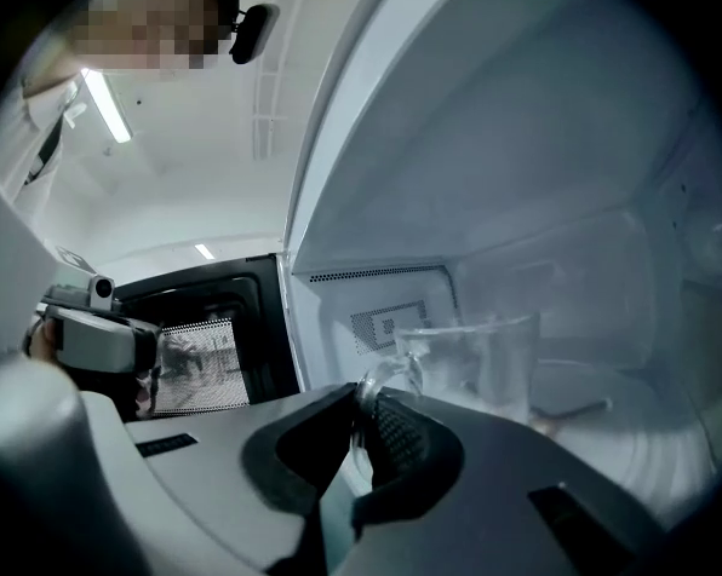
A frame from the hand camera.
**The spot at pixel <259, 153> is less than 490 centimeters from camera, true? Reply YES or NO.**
YES.

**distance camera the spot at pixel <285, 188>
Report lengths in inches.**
Around 95.2 inches.

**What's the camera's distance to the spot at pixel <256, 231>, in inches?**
Around 87.7 inches.

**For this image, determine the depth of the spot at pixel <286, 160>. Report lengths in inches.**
Around 95.0 inches.

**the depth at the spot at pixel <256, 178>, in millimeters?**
Around 2232 millimeters.

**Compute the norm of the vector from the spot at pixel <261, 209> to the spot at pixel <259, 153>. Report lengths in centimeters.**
Around 91.1 centimeters.

